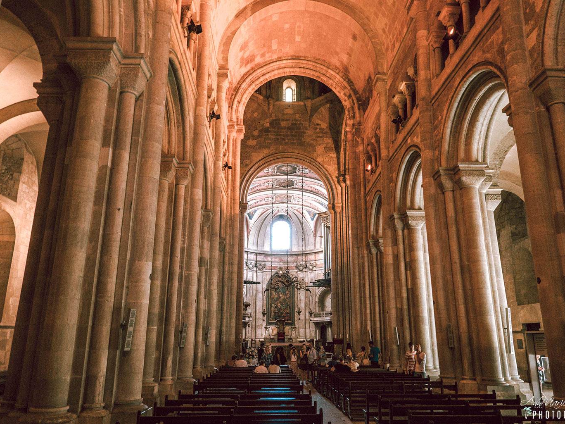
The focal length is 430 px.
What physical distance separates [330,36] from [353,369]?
620 inches

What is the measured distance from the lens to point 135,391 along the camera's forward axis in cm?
681

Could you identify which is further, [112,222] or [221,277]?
[221,277]

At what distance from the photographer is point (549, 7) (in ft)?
23.5

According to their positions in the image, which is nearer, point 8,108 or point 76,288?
point 76,288

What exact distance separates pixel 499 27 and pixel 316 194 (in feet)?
106

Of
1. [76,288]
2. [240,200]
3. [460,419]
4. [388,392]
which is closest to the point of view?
[460,419]

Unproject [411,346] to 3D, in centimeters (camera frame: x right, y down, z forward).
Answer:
(381, 396, 1246)

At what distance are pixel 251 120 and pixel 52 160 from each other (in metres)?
22.9

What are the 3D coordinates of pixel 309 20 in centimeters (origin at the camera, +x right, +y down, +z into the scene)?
(130, -936, 2074)

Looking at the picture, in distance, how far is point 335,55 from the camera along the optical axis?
2230 centimetres

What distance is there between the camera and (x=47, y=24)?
7671 mm

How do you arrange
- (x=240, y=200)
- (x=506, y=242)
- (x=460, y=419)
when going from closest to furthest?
1. (x=460, y=419)
2. (x=506, y=242)
3. (x=240, y=200)

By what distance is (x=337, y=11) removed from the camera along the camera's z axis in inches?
759

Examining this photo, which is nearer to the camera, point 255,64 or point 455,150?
point 455,150

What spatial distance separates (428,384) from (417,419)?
5.24 meters

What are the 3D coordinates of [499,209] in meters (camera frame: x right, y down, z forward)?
(10.28, -0.11, 19.99)

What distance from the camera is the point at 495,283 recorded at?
34.9 feet

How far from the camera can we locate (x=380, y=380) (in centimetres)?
979

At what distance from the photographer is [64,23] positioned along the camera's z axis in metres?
7.47

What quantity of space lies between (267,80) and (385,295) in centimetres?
1344

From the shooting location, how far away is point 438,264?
1140 cm

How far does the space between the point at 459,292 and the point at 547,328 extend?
3992mm
